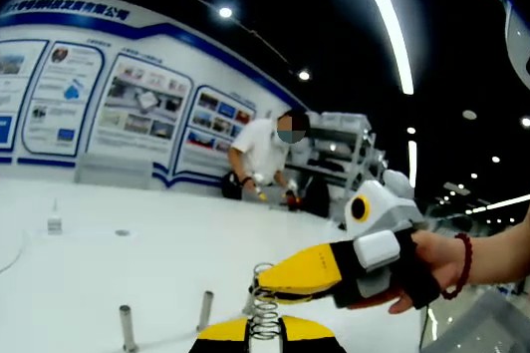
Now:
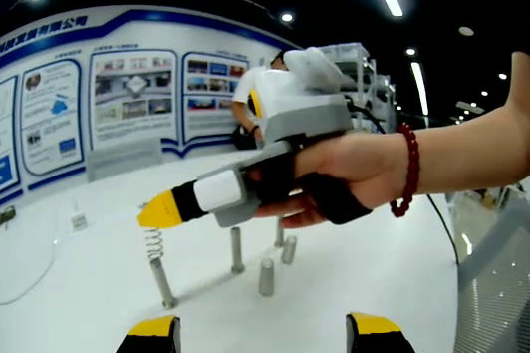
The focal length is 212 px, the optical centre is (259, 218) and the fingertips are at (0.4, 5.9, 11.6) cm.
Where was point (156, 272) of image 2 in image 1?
[124, 318]
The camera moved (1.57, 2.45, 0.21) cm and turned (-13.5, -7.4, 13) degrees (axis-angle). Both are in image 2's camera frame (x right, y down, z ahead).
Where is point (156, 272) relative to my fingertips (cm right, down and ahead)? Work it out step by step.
Same point in image 1: (124, 318)
Lens distortion: too large to triangulate
Depth by eye ≈ 17.4 cm
Right of the camera ≈ -9.4 cm
Down from the camera ≈ 5.0 cm
Offset = (right, down, depth) − fingertips = (-9.4, 5.0, 17.4) − (0.4, 5.9, 11.6) = (-9.8, -0.9, 5.8) cm
Between the fingers? no
